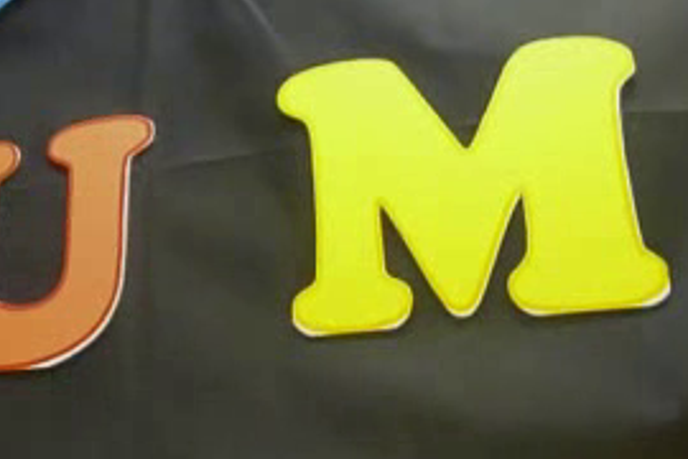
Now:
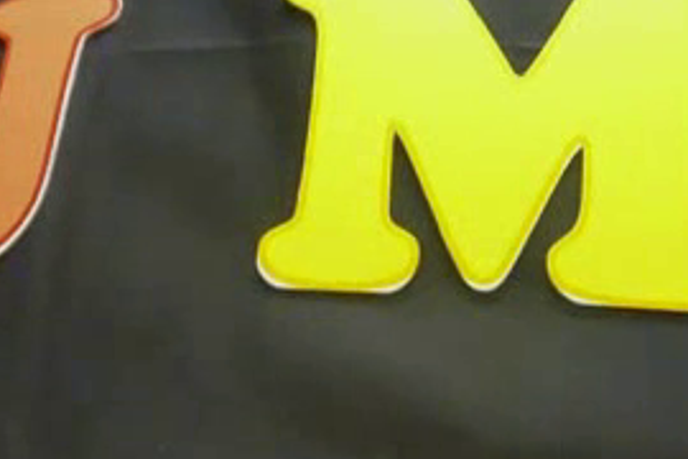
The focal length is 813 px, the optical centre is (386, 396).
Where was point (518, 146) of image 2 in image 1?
[473, 202]
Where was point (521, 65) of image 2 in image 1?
[466, 138]
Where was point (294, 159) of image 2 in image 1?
[308, 237]
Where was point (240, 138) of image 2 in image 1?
[265, 226]
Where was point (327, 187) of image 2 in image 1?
[336, 255]
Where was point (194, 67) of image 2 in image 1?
[220, 174]
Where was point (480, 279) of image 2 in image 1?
[460, 308]
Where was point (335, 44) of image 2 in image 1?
[324, 144]
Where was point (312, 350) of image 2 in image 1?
[342, 379]
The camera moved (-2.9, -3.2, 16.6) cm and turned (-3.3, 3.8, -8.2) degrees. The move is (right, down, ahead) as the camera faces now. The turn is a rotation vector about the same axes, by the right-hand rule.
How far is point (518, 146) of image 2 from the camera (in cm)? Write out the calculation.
In image 1: (473, 202)
Lens distortion: too large to triangulate
Depth by eye ≈ 50.7 cm
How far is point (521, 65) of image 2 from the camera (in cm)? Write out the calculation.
In image 1: (466, 138)
Lens distortion: too large to triangulate
Depth by eye ≈ 50.8 cm
